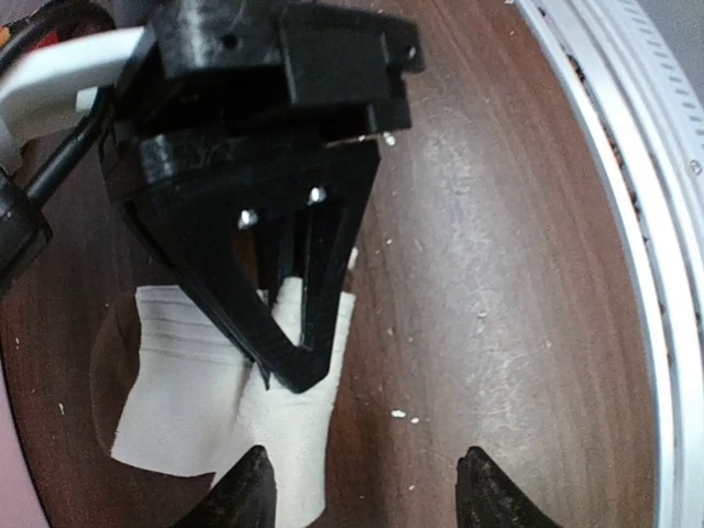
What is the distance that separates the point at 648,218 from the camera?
154 millimetres

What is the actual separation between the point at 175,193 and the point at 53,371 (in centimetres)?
14.6

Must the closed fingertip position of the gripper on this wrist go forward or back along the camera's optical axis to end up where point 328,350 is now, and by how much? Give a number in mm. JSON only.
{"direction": "forward", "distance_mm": 32}

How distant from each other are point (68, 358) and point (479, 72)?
251 mm

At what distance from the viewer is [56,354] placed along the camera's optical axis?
0.449ft

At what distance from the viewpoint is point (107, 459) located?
129 mm

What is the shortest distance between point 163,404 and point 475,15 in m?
0.261

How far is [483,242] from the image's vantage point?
0.150m

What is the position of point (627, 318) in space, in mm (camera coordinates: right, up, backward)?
(127, -21, -145)

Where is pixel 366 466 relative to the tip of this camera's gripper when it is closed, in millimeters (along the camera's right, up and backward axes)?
(1, -23, -40)

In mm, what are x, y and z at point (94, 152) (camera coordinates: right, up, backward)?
(-144, 66, -156)

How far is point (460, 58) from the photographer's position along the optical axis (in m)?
0.169

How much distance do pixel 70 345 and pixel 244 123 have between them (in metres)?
0.149

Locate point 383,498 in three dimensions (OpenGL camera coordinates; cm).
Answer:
(0.9, -9.0, -13.0)

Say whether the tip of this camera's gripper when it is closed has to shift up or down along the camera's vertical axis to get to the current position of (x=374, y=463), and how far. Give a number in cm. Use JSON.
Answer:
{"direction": "down", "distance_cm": 2.1}

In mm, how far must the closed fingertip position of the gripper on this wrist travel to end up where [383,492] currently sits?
51

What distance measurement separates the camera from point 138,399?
0.135m

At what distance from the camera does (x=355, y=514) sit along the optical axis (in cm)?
12.9

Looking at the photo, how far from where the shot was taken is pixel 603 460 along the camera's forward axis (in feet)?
0.435

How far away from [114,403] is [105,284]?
0.055 m

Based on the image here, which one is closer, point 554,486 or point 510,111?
point 554,486

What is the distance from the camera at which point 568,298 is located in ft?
0.480

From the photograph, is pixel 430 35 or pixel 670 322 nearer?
pixel 670 322

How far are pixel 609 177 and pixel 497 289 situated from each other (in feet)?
0.302

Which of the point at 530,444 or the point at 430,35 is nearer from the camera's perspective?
the point at 530,444
